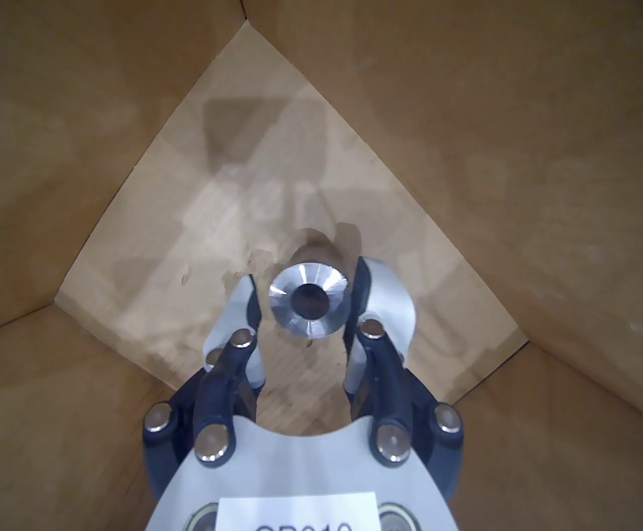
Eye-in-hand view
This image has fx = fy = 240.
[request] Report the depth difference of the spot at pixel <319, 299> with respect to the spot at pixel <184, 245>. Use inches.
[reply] approx. -2.2 in
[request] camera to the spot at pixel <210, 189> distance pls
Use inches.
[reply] approx. 6.2 in
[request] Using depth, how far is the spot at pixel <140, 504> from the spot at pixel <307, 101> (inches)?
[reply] approx. 9.7 in
